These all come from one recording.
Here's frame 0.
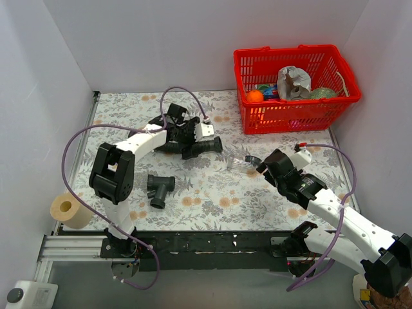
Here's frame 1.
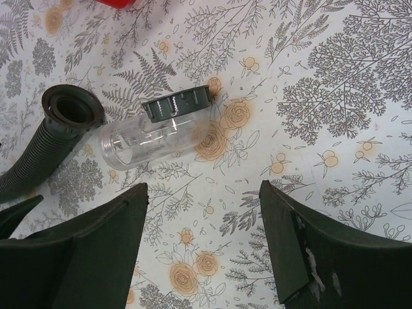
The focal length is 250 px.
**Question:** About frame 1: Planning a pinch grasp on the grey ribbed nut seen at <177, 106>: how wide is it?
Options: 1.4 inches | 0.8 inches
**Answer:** 0.8 inches

